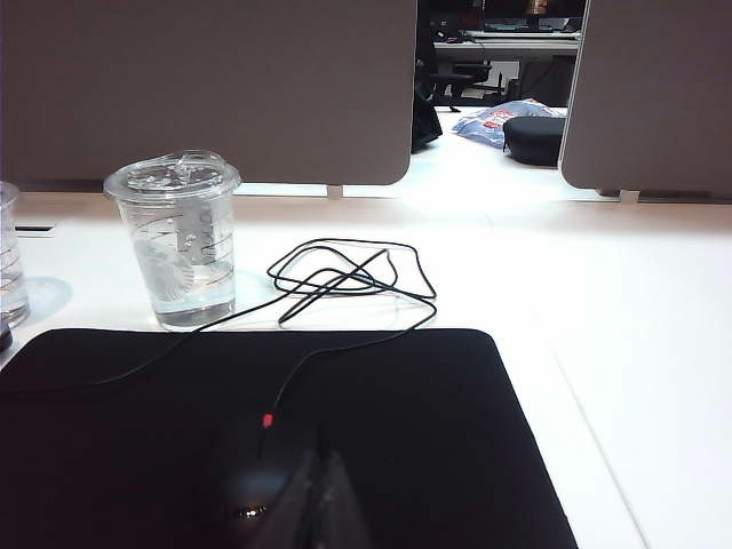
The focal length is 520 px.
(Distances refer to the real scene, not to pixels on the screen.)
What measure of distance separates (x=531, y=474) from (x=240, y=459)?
160 mm

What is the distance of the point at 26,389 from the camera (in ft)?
1.145

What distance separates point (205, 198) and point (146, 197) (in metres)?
0.038

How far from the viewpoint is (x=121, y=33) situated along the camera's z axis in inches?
23.98

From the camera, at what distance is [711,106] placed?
2.106 feet

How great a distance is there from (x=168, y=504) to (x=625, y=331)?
1.178 feet

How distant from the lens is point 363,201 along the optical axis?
0.704 m

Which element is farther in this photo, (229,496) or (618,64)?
(618,64)

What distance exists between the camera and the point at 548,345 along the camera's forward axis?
0.409 m

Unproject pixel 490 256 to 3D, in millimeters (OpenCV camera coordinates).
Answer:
(126, -17, 556)

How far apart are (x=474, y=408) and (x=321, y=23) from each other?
1.554 ft

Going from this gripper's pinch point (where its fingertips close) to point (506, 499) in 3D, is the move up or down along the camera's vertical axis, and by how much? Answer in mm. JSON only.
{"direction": "down", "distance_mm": 83}

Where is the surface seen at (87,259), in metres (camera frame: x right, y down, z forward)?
(-0.294, -0.014, 0.539)

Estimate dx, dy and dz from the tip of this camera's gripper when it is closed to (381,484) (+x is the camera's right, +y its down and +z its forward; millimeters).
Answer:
(14, 78, 189)

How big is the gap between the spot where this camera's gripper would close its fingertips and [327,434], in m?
0.230

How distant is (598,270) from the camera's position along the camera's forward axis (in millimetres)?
527

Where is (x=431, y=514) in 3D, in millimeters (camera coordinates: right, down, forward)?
(30, 124, 269)

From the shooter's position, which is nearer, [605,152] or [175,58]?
[175,58]

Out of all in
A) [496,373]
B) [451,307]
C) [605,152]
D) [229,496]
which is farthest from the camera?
[605,152]

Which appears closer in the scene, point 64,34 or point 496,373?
point 496,373

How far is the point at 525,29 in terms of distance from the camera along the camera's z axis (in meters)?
3.613

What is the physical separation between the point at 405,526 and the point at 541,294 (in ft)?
0.927

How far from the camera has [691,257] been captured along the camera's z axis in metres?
0.557

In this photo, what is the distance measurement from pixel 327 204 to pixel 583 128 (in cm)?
34.2

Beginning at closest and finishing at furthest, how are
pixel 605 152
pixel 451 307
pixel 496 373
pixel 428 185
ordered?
1. pixel 496 373
2. pixel 451 307
3. pixel 605 152
4. pixel 428 185

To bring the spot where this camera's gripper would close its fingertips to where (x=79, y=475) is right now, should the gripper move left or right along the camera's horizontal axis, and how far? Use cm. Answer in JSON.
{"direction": "left", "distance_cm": 15.2}

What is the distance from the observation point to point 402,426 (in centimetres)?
32.4
